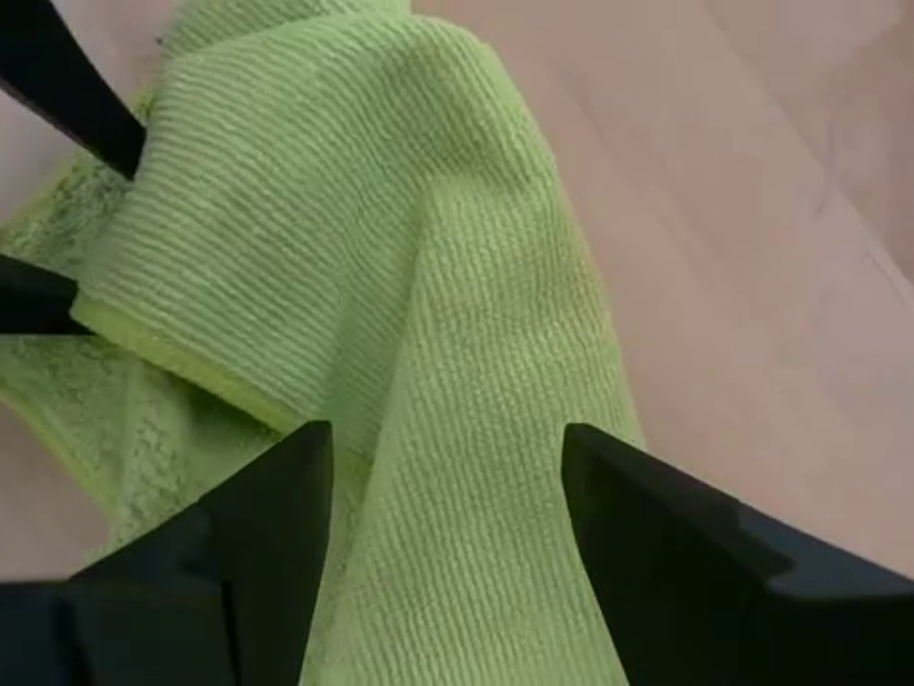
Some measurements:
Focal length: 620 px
> If I wanted my jaws lined up with the towel seen at (442, 412), how far would I slide sideways? Report lengths in meters. Format: JSON Positive means right.
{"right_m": -0.002}
> how far forward must the claw go to be level with the towel seen at (442, 412)
Report lengths in meters. Format: JSON
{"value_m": 0.020}
